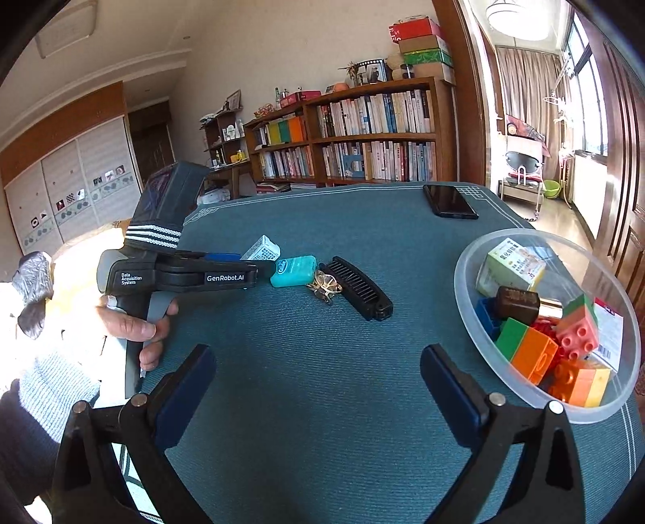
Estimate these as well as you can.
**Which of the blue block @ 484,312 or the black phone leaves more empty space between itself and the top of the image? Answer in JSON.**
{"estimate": "the blue block"}

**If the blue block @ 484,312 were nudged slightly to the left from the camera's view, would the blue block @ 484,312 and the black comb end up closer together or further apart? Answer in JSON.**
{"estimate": "closer together"}

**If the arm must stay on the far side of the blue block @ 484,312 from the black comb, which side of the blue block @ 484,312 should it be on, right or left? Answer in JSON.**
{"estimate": "right"}

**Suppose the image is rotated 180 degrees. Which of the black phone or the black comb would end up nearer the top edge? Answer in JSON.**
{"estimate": "the black comb"}

